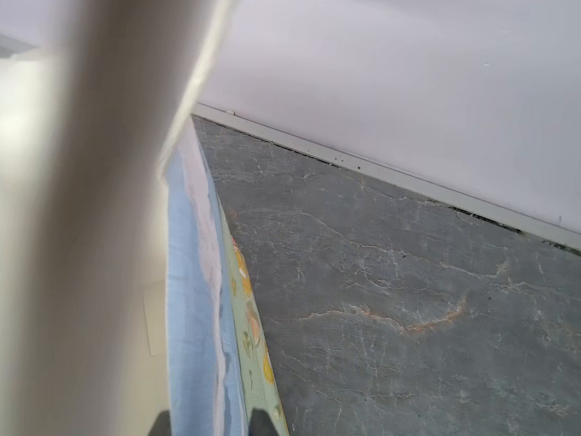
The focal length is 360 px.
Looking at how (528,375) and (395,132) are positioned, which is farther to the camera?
(395,132)

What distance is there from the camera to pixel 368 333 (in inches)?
15.01

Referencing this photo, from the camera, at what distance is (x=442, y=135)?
443 mm

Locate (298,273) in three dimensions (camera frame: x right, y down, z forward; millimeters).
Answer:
(5, 55, 393)

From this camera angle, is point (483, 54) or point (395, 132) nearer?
point (483, 54)

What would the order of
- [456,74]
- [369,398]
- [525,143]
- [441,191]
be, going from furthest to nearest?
[441,191], [525,143], [456,74], [369,398]

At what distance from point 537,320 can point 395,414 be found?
0.181 meters

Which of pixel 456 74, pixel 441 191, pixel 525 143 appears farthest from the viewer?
pixel 441 191

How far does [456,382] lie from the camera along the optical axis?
1.243 feet

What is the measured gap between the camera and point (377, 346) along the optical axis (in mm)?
377

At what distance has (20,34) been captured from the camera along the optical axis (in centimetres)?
46.5

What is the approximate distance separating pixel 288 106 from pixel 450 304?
27.2cm

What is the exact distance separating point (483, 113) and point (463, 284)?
16.4cm

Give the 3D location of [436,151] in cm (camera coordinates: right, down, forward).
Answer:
(15.9, -7.1, 46.0)

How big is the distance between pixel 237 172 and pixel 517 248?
0.317m

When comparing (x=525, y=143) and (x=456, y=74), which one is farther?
(x=525, y=143)

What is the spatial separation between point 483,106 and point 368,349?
9.83 inches

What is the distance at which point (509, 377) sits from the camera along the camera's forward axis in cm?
39.3

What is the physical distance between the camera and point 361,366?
1.196ft

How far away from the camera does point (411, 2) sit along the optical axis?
346 mm

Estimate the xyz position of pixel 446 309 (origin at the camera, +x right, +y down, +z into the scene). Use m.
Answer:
(0.152, 0.088, 0.410)

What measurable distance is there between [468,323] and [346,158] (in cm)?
21.1

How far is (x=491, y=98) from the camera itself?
39.7 centimetres
